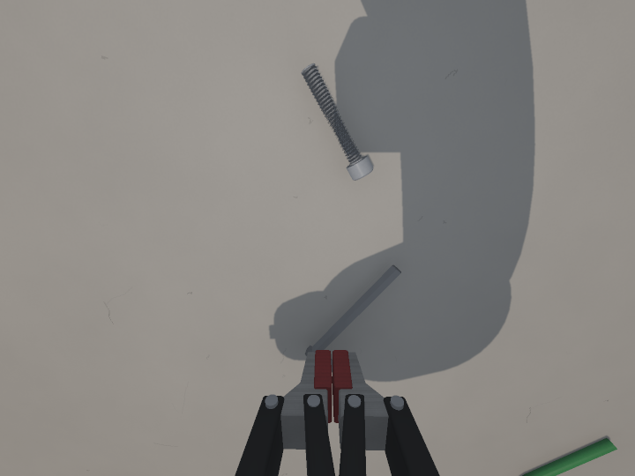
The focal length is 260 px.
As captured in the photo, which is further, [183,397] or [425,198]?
[183,397]

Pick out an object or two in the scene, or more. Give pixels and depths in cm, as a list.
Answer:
- bolt (329, 109): 9.6 cm
- hex key (355, 309): 12.5 cm

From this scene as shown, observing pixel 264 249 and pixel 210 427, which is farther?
pixel 210 427

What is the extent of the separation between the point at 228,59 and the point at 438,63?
0.254 ft

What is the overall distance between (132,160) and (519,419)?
0.809 ft

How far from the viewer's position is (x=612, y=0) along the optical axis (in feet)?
0.297

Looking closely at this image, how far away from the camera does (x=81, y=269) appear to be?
0.124 meters

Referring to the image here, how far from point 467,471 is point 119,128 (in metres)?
0.274

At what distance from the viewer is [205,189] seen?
0.111 metres

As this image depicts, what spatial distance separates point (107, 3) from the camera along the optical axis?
91 mm

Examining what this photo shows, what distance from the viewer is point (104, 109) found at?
0.332ft

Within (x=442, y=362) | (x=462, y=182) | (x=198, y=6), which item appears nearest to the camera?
(x=198, y=6)

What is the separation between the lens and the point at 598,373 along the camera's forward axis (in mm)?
146

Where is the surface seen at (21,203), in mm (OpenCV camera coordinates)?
(-128, -15, 113)

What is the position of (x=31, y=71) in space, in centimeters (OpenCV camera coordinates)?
(-10.6, -6.2, 9.7)

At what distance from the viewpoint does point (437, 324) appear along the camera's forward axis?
0.135 m

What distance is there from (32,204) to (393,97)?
6.23 inches

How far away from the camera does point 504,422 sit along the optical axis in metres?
0.158
